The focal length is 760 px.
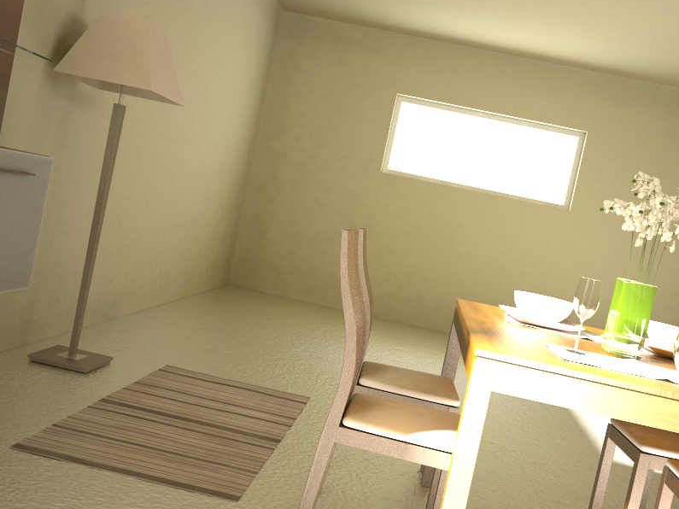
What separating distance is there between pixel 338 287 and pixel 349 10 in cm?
284

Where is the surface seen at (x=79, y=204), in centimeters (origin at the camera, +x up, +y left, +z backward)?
(29, 149, -444)

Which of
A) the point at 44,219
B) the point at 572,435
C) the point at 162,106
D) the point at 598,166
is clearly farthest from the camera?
the point at 598,166

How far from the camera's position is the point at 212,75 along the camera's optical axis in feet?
20.5

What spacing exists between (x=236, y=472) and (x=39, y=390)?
1109 millimetres

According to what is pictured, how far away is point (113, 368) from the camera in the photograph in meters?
4.06

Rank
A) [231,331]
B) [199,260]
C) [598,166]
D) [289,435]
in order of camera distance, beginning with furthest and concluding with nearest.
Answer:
[598,166] > [199,260] > [231,331] > [289,435]

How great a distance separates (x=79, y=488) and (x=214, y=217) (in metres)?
4.82

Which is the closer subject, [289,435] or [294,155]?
[289,435]

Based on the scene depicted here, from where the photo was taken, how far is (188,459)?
2.96 meters

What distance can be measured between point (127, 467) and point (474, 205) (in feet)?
18.8

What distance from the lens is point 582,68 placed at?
772cm

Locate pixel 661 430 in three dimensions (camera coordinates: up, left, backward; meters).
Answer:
(-0.69, -1.25, -2.89)

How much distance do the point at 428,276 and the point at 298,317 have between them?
1658 millimetres

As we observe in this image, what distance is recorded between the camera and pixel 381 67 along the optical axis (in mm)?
7983

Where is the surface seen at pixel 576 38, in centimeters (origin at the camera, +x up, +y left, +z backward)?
(194, -213, -671)

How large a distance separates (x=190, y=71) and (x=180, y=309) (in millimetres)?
1891

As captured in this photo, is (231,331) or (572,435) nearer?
(572,435)

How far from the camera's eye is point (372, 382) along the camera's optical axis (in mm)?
2836

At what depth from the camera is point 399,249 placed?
8.03 meters

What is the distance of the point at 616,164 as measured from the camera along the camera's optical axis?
7.74 meters

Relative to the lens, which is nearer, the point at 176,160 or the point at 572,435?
the point at 572,435

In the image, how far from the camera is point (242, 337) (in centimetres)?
558
